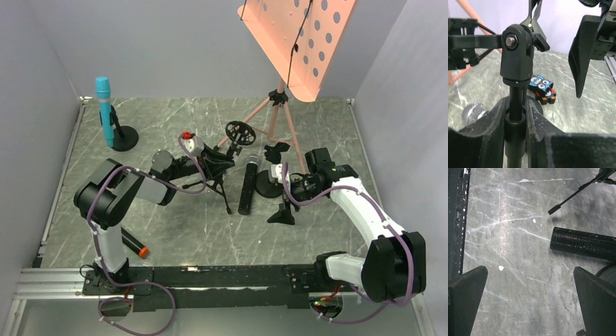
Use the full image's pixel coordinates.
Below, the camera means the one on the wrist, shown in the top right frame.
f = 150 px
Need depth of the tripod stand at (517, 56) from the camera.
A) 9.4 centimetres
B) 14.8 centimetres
A
